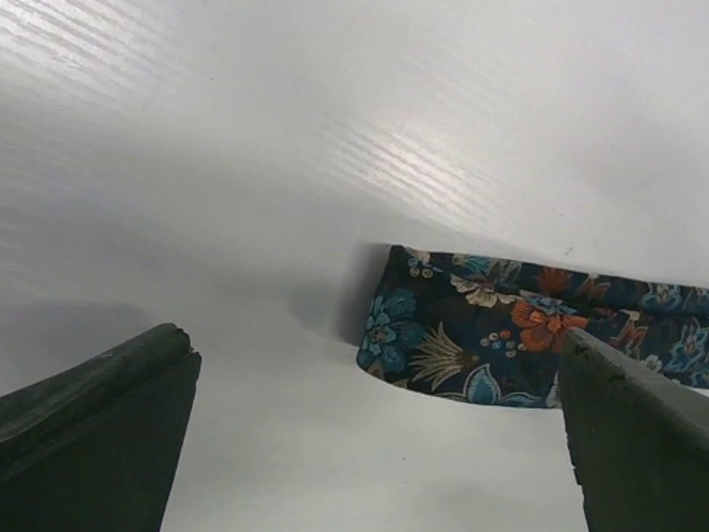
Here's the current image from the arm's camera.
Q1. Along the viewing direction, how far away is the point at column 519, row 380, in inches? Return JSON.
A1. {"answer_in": 7.8}

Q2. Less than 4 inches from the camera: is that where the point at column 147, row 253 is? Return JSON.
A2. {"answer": false}

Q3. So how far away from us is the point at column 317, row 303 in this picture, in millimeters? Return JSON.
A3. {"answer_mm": 208}

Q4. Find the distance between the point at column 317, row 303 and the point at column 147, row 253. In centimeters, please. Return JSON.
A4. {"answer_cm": 5.8}

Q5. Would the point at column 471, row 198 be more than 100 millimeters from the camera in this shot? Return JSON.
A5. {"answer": true}

